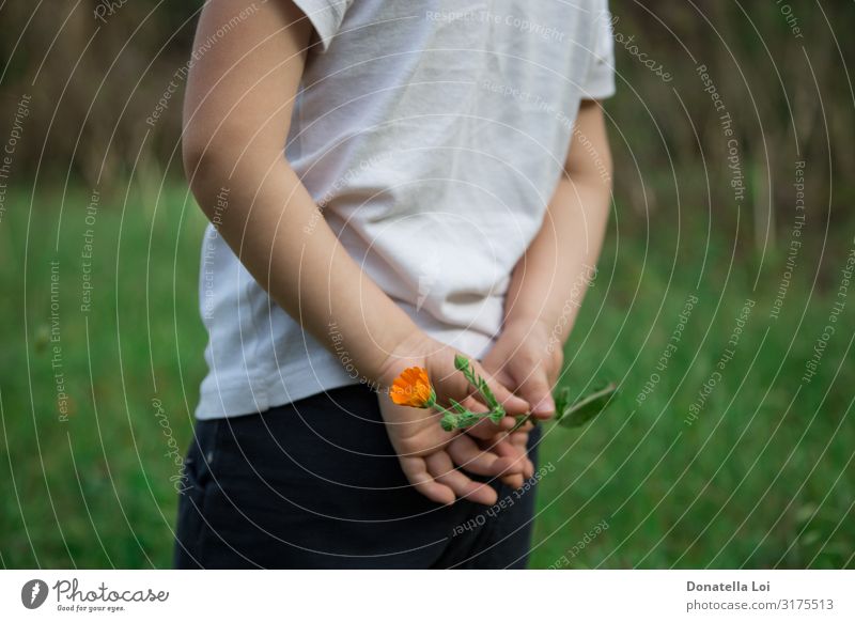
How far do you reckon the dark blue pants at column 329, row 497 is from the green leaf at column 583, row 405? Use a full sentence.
The estimated distance from the green leaf at column 583, row 405 to the dark blue pants at column 329, row 497 is 7.5 in.
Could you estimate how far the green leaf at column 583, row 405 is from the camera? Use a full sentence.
Along the camera's viewing axis, the green leaf at column 583, row 405 is 36.9 in out.
